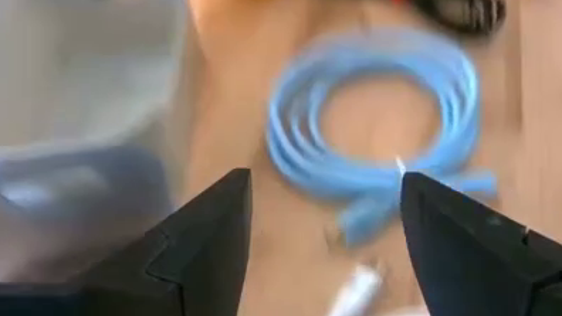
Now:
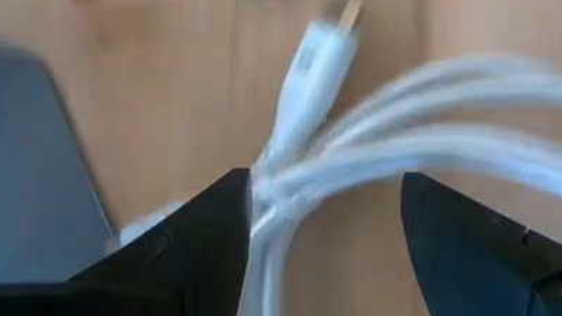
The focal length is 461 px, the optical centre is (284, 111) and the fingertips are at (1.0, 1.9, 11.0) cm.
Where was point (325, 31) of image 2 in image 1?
[367, 271]
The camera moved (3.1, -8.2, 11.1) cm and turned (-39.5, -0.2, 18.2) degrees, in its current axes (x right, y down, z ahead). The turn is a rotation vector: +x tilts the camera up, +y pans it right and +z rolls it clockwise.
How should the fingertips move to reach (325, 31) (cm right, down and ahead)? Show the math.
Same point in image 1: (367, 271)
Lens distortion: small
Corrected for the turn = (367, 271) rotated by (39.5, 0.2, -18.2) degrees = (365, -91)
Disparity in y = -91 - 31 = -122 px
Pixels from centre = -91 - 111 = -202 px
Depth = (focal length * move down - pixels from centre * move ahead) / disparity = (461 * (-8.2) - (-202) * 11.1) / (-122) = (-3780.2 - (-2242.2)) / (-122) = -1538 / (-122) = 12.6 cm
Right of the camera = (x - centre x) * depth / focal length = (325 - 284) * 12.6 / 461 = 1.1 cm
Down from the camera = (y - centre y) * depth / focal length = (31 - 111) * 12.6 / 461 = -2.2 cm
From the fingertips = (right, down, depth) - fingertips = (1.1, -2.2, 12.6) - (1.0, 1.9, 11.0) = (0.1, -4.1, 1.6) cm
Would closing now pinch that exact spot? no
